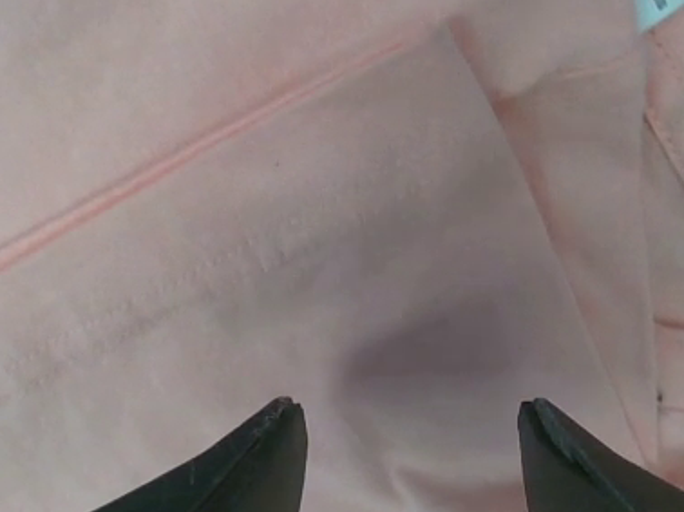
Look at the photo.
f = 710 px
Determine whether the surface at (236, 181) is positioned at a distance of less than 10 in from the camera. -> yes
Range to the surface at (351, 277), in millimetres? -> Looks like 166 mm.
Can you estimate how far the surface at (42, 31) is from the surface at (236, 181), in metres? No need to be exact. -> Best guess: 0.05 m.
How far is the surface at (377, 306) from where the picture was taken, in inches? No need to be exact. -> Roughly 7 in from the viewpoint.
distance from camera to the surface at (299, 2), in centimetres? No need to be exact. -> Around 15 cm.
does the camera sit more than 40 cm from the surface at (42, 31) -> no
